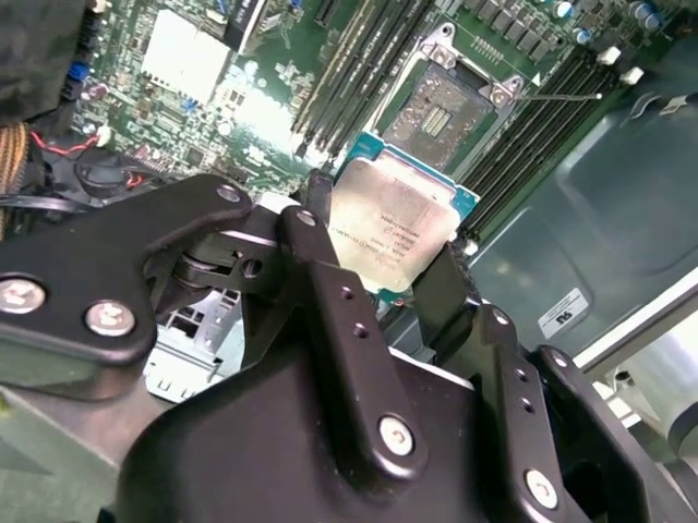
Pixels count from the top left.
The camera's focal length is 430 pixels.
How far does the spot at pixel column 238, row 234 lie from the point of view of this shot in inches?
4.0
Is it more than 30 inches from the camera to the spot at pixel column 596, row 113? True or false?
false
Give the depth of the spot at pixel column 273, row 86 relative to the camera. I need it in inches.
11.2
Is the spot at pixel column 530, row 366 out past 1.6 inches from the camera? True or false?
true
The spot at pixel column 608, row 364 and the spot at pixel column 470, row 44: how much farther off is the second one in inches?
2.5
What is the distance between the camera and the spot at pixel column 231, row 201 in inches?
4.2
